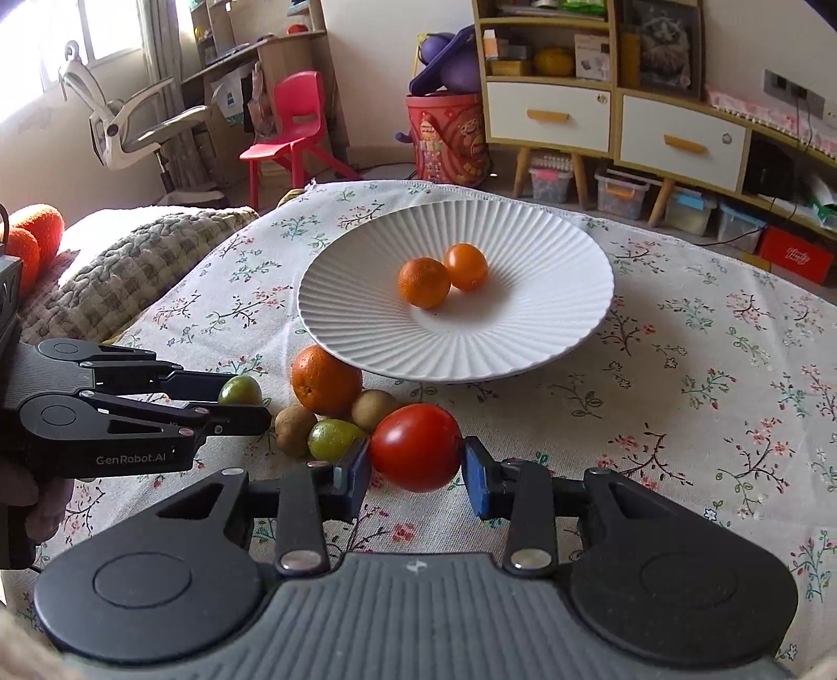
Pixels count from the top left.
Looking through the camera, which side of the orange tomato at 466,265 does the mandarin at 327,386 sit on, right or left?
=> left
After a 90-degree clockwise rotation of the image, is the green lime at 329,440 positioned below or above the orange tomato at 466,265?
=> above
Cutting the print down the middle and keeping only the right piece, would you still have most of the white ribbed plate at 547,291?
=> yes
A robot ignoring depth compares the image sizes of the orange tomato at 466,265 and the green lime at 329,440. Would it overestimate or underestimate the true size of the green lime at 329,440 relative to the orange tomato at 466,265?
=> overestimate
